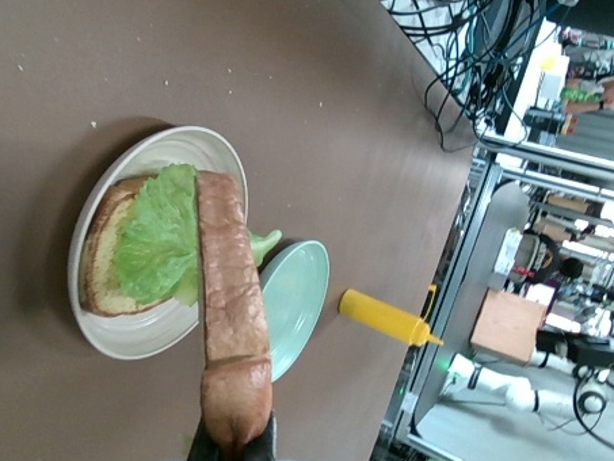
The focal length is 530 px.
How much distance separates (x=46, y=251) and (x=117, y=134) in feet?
0.32

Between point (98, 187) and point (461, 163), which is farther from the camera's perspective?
point (461, 163)

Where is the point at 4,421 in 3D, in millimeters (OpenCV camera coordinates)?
(-217, 137, 358)

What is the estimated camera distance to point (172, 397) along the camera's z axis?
54.5 cm

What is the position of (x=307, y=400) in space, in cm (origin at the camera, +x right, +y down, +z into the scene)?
(-0.1, 30.6, 93.9)

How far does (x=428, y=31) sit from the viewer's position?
2.766 ft

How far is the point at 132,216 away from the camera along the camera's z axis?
36.7 cm

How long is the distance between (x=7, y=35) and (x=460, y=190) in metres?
1.39

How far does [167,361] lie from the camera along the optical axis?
0.52 meters

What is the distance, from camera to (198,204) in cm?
17.8

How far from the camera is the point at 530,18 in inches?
47.89

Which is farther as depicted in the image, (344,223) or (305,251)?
(344,223)

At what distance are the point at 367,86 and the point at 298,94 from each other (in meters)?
0.19

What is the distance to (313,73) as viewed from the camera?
59.1cm

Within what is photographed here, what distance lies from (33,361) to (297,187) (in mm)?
365

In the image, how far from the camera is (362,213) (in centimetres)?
88.2

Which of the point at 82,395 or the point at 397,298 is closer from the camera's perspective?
the point at 82,395

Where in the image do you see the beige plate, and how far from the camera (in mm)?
(136,331), 435 mm

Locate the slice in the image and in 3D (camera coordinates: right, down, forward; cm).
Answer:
(233,317), at (-2.0, 2.4, 14.1)
